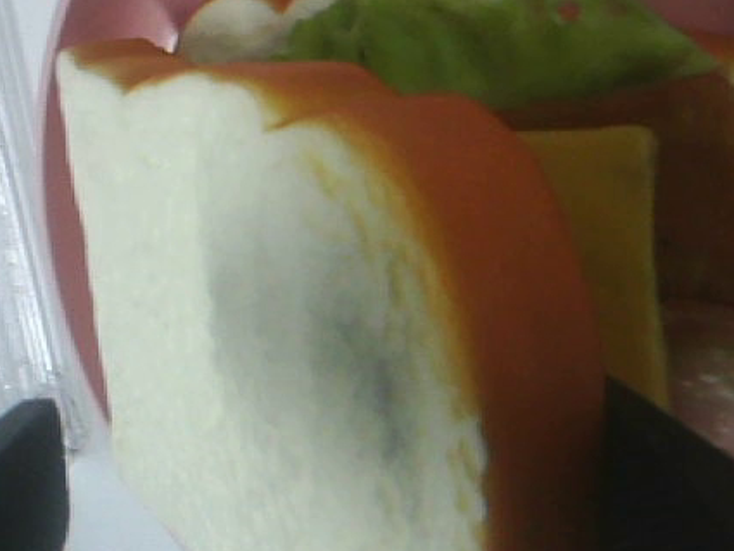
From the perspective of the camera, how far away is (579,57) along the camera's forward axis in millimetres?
136

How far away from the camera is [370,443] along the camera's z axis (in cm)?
10.7

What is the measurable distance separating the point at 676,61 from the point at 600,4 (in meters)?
0.014

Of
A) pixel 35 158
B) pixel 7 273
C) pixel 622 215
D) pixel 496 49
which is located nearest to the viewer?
pixel 622 215

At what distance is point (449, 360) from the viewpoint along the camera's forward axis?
0.092 m

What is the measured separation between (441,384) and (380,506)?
0.074 ft

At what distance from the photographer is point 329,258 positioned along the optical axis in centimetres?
10.4

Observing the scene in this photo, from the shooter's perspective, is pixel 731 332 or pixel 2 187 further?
pixel 2 187

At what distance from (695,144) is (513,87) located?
0.097ft

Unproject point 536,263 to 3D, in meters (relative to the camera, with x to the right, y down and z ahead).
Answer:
(0.019, -0.001, 0.097)

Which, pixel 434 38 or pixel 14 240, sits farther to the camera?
pixel 14 240

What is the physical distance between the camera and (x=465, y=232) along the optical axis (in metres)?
0.093

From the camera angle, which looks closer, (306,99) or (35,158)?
(306,99)

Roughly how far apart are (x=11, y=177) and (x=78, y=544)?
5.62 inches

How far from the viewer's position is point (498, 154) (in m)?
0.102

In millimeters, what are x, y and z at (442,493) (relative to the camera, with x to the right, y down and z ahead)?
(8, 24, 98)

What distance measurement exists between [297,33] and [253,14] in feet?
0.053

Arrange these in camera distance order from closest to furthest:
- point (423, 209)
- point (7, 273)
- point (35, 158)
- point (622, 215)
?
1. point (423, 209)
2. point (622, 215)
3. point (35, 158)
4. point (7, 273)

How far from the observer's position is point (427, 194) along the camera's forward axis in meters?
0.093

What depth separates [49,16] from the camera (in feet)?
0.799

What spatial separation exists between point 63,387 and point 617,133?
0.229 metres

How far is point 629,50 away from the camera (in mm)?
132

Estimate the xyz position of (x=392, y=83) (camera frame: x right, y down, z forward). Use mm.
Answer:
(5, -35, 155)
